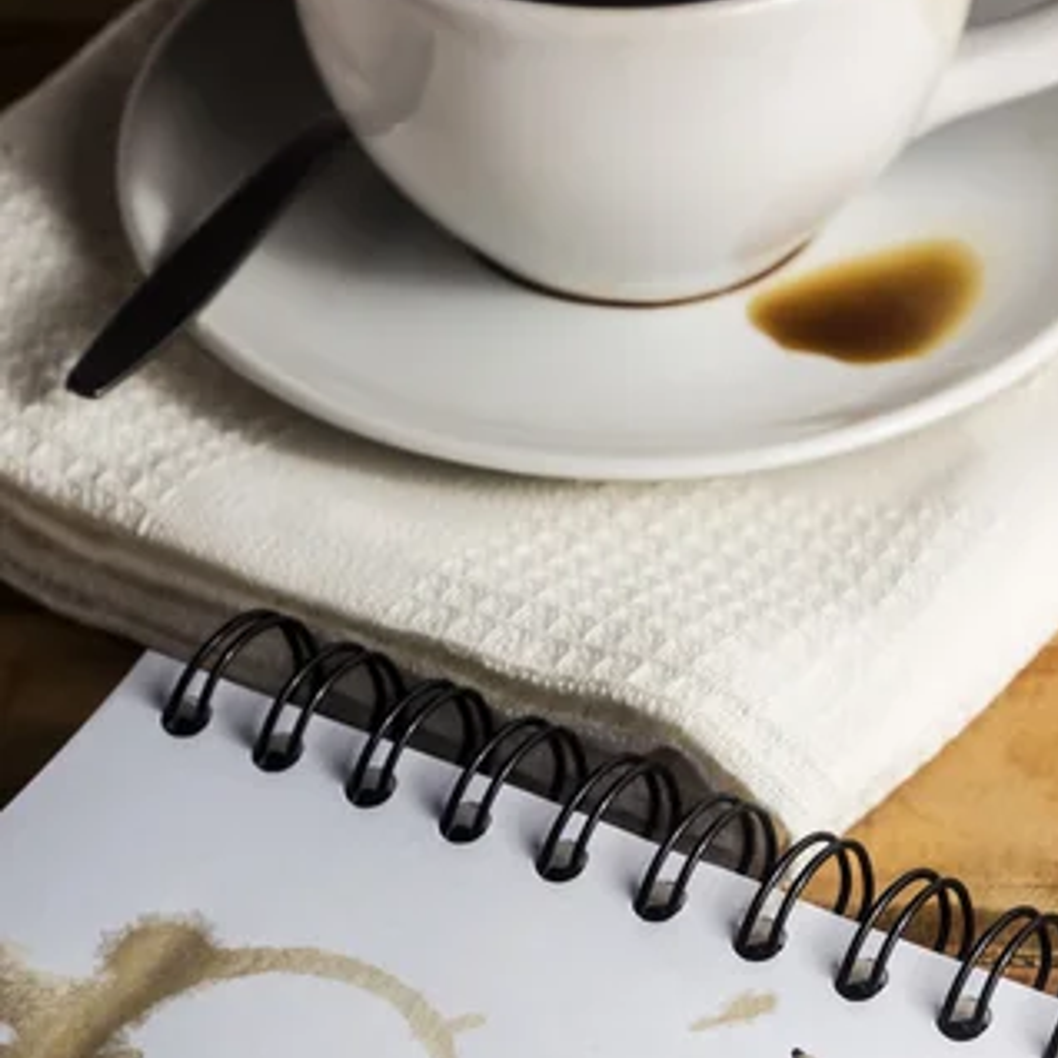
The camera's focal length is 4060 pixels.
Question: I want to know how far the spoon is from the camera. Roughly is fine. Say it as you would aloud.
Answer: Fifty-five centimetres.

Question: Guess the length of the coffee stain on saucer @ (873, 304). Roughly is fine. Say it as you would aloud.
Answer: Three centimetres.

